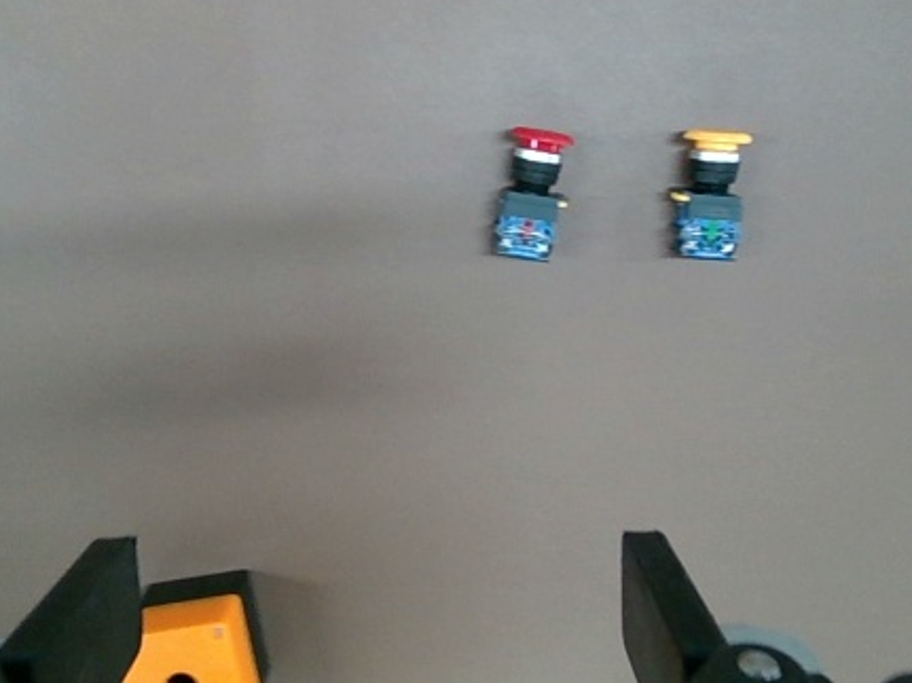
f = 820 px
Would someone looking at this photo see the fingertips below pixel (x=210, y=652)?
No.
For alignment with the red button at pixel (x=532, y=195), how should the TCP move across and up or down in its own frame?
The in-plane displacement from the gripper axis to the red button at pixel (x=532, y=195) amounts to 7.2 cm right and 5.5 cm up.
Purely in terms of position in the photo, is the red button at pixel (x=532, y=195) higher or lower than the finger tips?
In the photo, the red button at pixel (x=532, y=195) appears higher than the finger tips.
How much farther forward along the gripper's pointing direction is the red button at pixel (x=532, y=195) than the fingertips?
About 33.0 cm, forward only.
